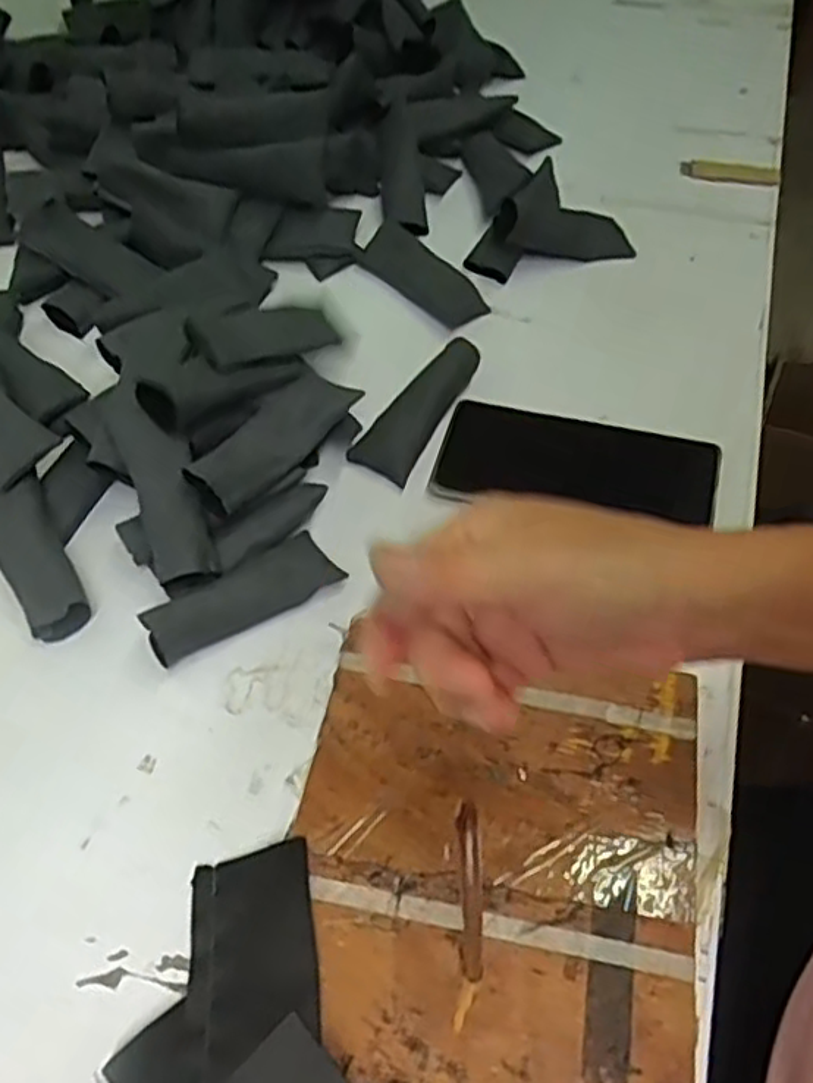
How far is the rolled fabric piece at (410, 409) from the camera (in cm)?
51.8
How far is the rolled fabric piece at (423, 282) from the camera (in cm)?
59.2
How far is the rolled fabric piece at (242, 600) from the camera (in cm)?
44.9
